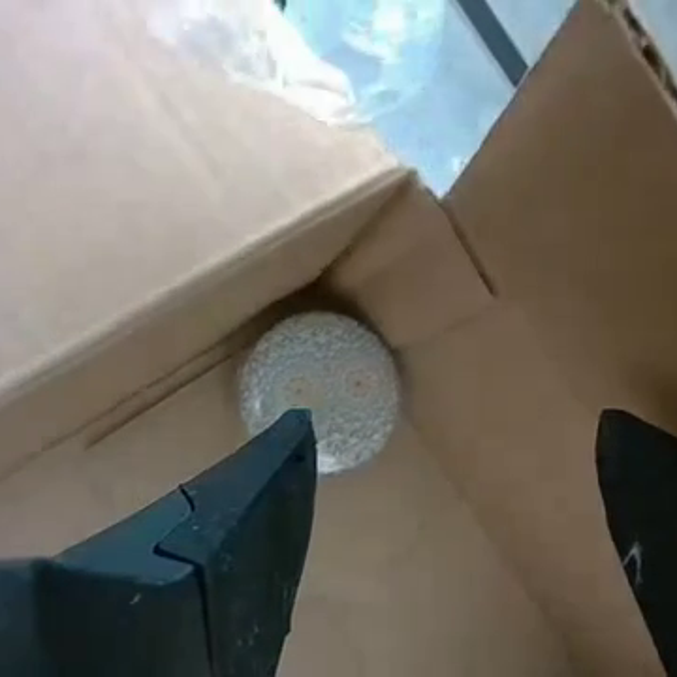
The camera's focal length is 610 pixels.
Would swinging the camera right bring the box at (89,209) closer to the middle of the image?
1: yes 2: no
2
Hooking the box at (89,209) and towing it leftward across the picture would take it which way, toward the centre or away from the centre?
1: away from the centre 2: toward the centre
1
